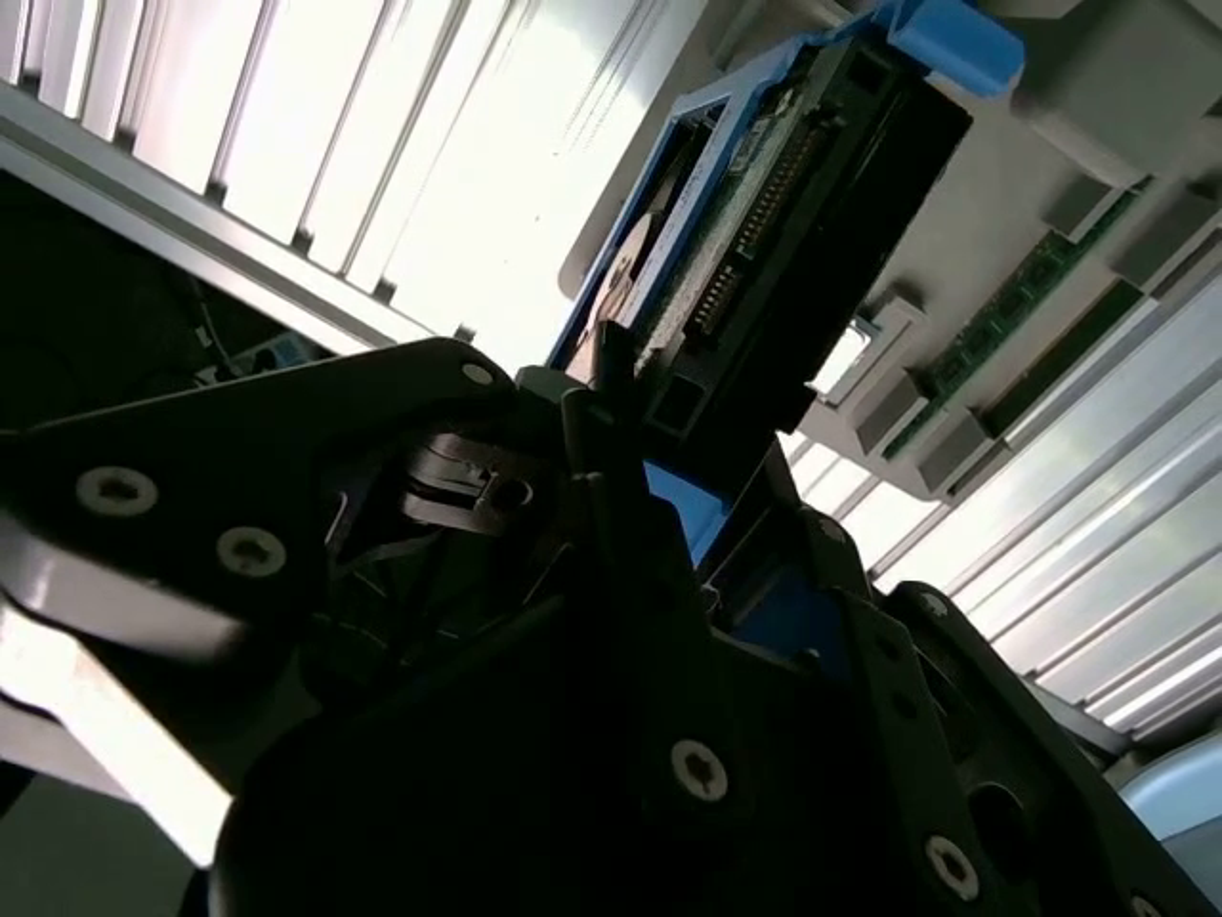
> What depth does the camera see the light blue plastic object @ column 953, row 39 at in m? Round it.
0.11
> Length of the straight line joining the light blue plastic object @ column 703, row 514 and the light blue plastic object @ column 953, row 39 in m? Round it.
0.08
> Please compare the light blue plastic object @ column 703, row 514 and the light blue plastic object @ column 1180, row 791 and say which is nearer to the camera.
light blue plastic object @ column 703, row 514
